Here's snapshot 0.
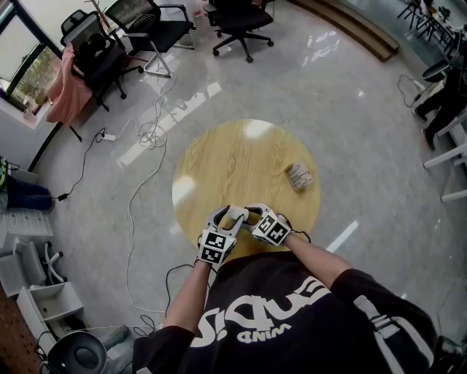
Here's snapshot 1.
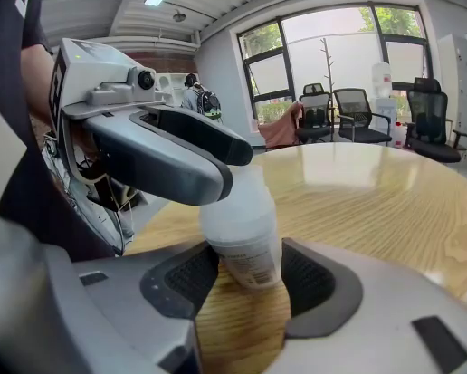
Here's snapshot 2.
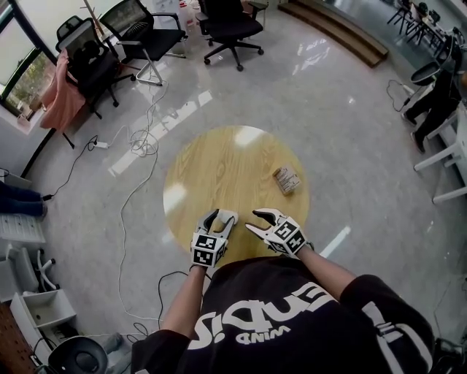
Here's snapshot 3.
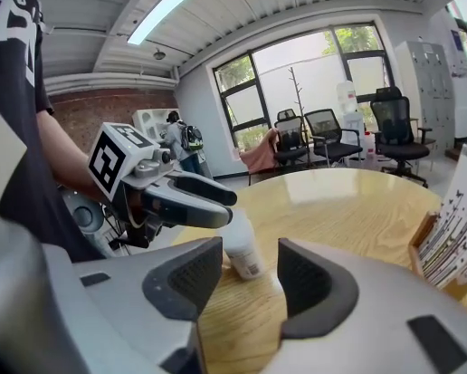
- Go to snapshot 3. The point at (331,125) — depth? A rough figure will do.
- 1.5 metres
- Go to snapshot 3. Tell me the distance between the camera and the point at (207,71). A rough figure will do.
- 2.4 metres
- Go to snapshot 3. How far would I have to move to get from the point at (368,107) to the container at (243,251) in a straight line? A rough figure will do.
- 3.3 metres
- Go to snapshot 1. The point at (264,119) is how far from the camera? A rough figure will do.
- 2.8 metres
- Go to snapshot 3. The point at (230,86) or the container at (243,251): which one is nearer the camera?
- The container at (243,251)
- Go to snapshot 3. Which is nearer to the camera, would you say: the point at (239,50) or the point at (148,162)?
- The point at (148,162)
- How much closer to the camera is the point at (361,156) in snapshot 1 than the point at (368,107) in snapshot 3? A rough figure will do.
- 1.4 metres
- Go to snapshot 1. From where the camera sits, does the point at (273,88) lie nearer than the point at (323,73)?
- Nope
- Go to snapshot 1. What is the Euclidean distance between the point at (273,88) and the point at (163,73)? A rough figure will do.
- 2.2 metres
